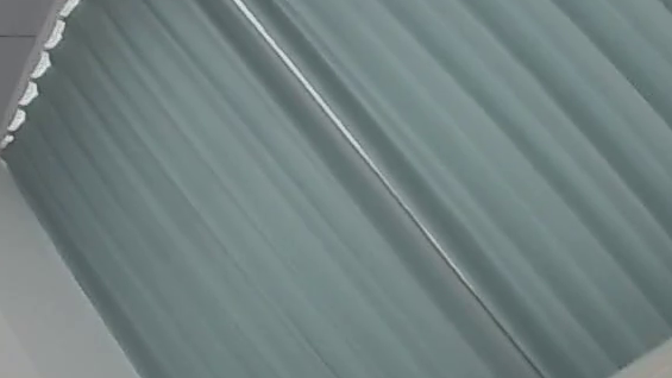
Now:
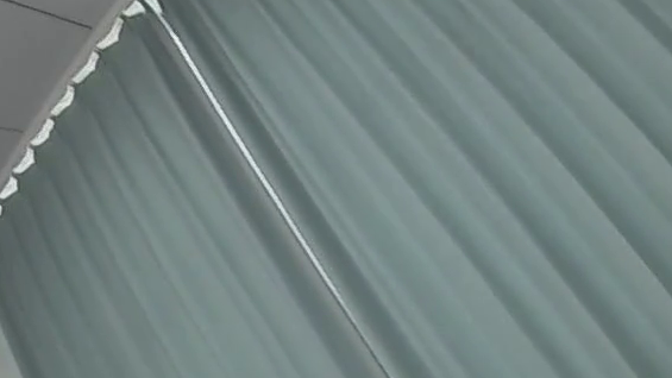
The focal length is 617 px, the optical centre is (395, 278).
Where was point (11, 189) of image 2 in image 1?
[32, 94]
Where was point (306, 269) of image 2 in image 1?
[328, 129]
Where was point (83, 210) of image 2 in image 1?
[107, 103]
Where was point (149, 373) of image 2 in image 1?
[190, 246]
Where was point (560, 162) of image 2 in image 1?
[558, 6]
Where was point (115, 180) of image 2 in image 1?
[135, 69]
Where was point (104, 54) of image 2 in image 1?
out of view
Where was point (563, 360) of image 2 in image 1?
[573, 191]
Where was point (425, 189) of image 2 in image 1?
[433, 42]
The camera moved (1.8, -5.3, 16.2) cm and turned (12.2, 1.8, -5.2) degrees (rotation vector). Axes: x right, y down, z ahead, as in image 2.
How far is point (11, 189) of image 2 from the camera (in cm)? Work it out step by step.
Same point in image 1: (32, 94)
Lens distortion: too large to triangulate
Estimated depth: about 268.7 cm
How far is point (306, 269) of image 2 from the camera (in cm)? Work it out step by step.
Same point in image 1: (328, 129)
Lens distortion: small
Corrected for the turn = (328, 129) rotated by (-12.2, -1.8, 5.2) degrees = (318, 257)
Disparity in x = 318 - 306 = 12 px
Pixels from centre = 318 - 395 = -77 px
Depth = (focal length * move right - pixels from centre * move ahead) / disparity = (617 * 1.8 - (-77) * 16.2) / 12 = (1110.6 - (-1247.4)) / 12 = 2358 / 12 = 196.5 cm
